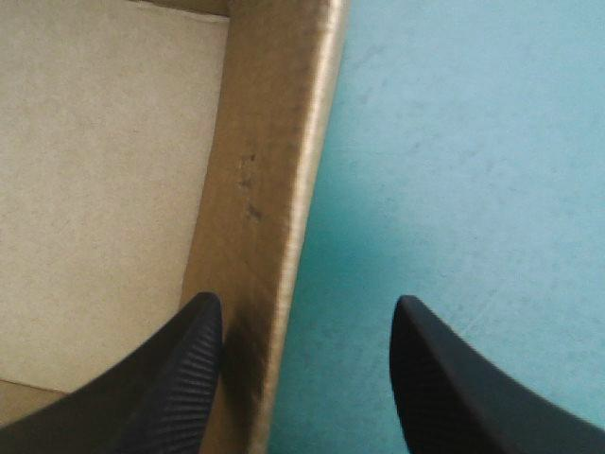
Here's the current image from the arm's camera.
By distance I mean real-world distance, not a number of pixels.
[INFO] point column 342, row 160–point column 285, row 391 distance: 4.0 in
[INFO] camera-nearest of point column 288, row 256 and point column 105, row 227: Point column 288, row 256
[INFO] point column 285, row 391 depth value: 8.0 in
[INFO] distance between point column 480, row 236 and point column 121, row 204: 6.0 in
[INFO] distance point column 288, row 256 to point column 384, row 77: 4.7 in
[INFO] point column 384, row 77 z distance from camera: 7.7 in
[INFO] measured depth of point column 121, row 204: 8.0 in
